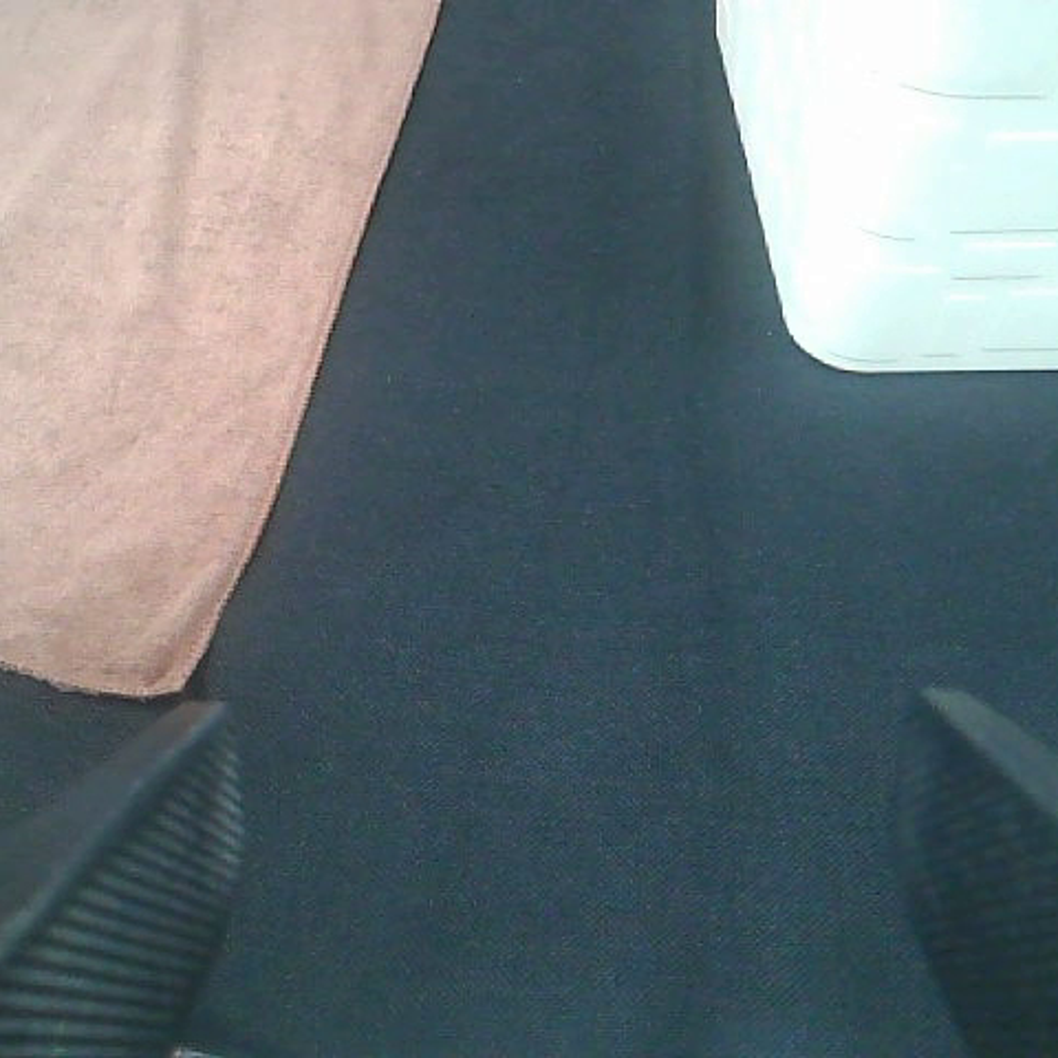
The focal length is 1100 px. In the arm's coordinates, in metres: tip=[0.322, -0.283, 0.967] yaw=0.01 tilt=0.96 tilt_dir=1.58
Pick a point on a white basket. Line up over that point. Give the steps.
White basket: at (1006, 186)
Where the gripper would land: (537, 1055)
Offset right in the picture ≈ 0.160 m
Offset up in the picture ≈ 0.260 m
Picture right, in the arm's axes = (cos(yaw), sin(yaw)) = (cos(0.01), sin(0.01)) = (1.000, 0.010)
Picture up, in the arm's axes = (-sin(yaw), cos(yaw)) = (-0.010, 1.000)
Move = offset right · picture right + offset up · picture up = 0.160 · (1.000, 0.010) + 0.260 · (-0.010, 1.000) = (0.157, 0.262) m
Goal = tip + move = (0.322, -0.283) + (0.157, 0.262) = (0.479, -0.021) m
Length of the move = √(0.157² + 0.262²) = 0.305 m
Lined up before moving (within 0.02 m)? 0.305 ≥ 0.02, so no
